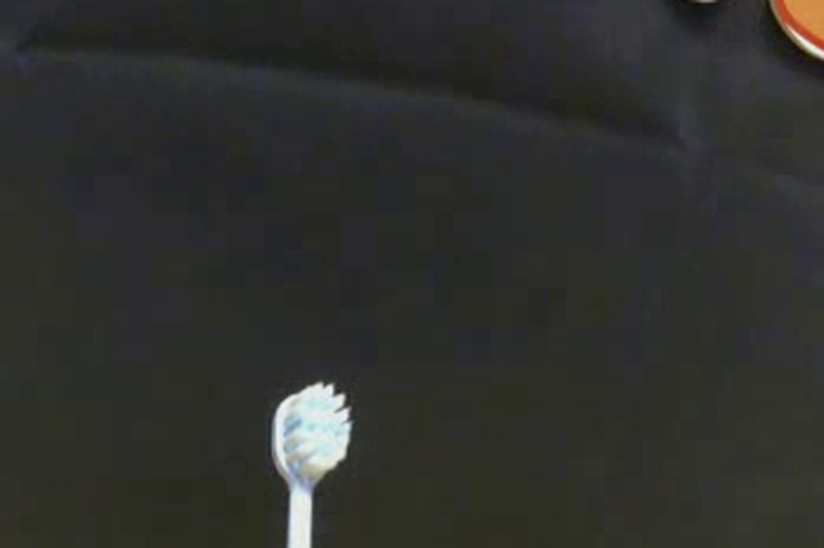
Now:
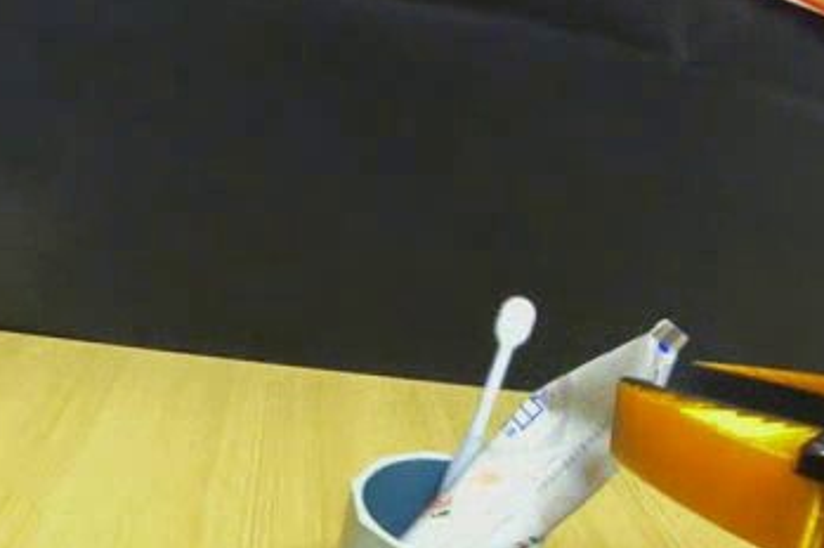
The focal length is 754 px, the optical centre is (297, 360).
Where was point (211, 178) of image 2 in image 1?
[34, 338]
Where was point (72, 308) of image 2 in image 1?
out of view
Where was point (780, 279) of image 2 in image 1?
[821, 437]
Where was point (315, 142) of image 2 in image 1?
[175, 286]
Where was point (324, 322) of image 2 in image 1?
[204, 539]
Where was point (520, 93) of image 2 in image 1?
[471, 203]
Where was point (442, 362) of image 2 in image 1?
out of view
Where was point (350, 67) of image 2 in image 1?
[222, 173]
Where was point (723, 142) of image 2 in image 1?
[750, 260]
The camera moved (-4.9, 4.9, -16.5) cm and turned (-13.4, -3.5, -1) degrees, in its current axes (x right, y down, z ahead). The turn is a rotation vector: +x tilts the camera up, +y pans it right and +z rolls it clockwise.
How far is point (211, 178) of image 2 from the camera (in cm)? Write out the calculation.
Match in image 1: (34, 338)
Lens distortion: too large to triangulate
Depth ≈ 52.9 cm
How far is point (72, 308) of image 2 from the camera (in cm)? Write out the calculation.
Match in image 1: out of view, so can't triangulate
Depth ≈ 59.3 cm
